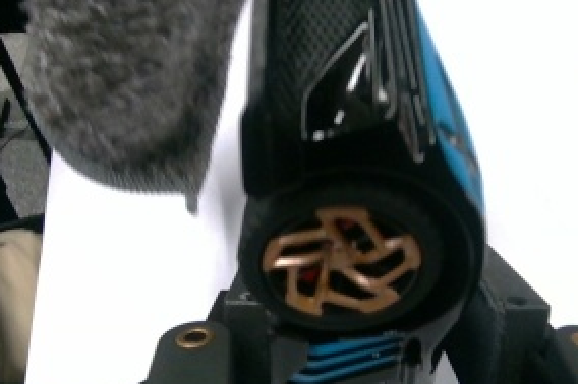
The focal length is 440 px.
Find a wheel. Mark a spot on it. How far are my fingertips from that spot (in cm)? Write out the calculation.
Where the fingertips would meet: at (356, 257), depth ≈ 11.2 cm
Wheel: at (340, 242), depth ≈ 6.4 cm
Ahead = object depth - fingertip depth = 6.4 - 11.2 = -4.8 cm
Right of the fingertips ≈ -0.6 cm
Down from the fingertips ≈ -0.5 cm
Straight-line distance = sqrt(ahead^2 + right^2 + down^2) = sqrt((-4.8)^2 + (-0.6)^2 + (-0.5)^2) = 4.9 cm
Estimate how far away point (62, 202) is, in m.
0.22
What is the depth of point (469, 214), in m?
0.06
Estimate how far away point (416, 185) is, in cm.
6.1
